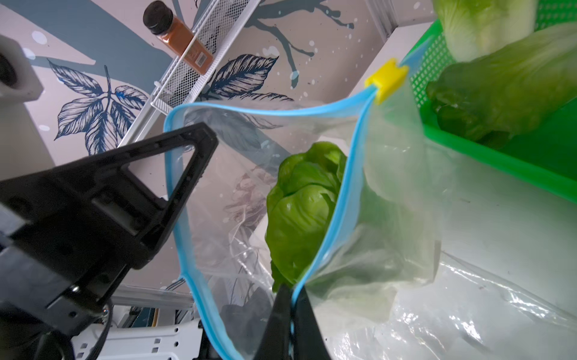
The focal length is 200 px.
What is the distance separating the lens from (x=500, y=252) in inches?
9.87

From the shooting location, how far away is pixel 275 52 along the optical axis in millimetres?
513

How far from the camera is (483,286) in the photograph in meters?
0.248

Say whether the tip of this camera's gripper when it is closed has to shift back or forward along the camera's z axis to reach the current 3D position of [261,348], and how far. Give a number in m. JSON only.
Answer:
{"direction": "back", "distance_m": 0.034}

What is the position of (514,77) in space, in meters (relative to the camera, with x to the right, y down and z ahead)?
(0.264, -0.110, 0.237)

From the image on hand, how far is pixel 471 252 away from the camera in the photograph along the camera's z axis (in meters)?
0.268

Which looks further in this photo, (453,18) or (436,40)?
(436,40)

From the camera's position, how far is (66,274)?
0.091 metres

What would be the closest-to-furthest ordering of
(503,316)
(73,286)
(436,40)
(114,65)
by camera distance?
(73,286) → (503,316) → (436,40) → (114,65)

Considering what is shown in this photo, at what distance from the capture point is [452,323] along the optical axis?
0.253 m

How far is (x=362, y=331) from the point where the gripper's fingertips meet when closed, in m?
0.301

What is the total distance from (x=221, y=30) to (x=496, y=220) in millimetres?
546

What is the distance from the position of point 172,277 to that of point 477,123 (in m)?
0.803

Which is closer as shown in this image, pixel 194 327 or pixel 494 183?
pixel 494 183

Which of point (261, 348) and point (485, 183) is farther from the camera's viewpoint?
point (485, 183)

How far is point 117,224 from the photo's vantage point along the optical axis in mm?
112

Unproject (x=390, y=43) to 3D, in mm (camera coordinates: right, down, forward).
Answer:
(276, -341, 550)

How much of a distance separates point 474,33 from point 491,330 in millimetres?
369

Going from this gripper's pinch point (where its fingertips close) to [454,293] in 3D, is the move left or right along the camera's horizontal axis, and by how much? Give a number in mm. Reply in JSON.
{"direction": "right", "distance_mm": 214}

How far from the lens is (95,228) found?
111 millimetres

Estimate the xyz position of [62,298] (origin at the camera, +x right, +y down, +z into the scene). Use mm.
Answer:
(-100, 49, 89)

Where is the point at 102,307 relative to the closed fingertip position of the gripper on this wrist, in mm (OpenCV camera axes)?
(-93, 9, 5)

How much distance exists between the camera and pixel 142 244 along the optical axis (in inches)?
4.64

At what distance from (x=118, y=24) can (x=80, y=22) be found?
5.4 centimetres

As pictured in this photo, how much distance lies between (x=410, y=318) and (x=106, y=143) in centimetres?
63.6

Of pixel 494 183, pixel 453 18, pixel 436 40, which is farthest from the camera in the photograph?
pixel 436 40

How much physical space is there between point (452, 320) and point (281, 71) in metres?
0.564
